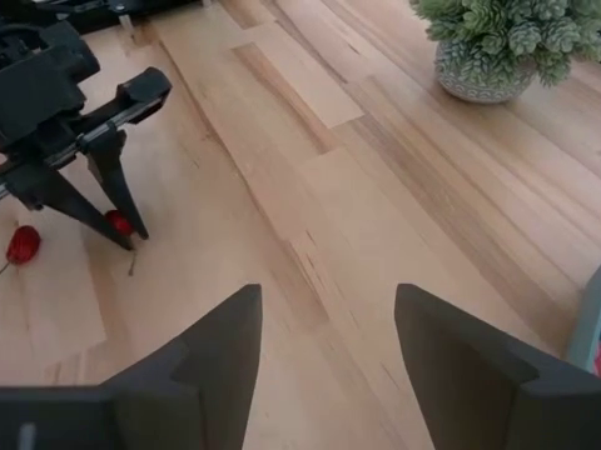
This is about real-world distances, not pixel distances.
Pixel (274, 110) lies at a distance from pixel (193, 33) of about 18.6 centimeters.
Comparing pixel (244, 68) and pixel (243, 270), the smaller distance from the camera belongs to pixel (243, 270).
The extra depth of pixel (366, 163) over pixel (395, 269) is 6.2 centimeters.
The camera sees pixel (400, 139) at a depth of 37.2 centimeters.
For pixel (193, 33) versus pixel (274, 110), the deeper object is pixel (193, 33).
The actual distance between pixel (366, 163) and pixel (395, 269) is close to 10.7 centimeters.
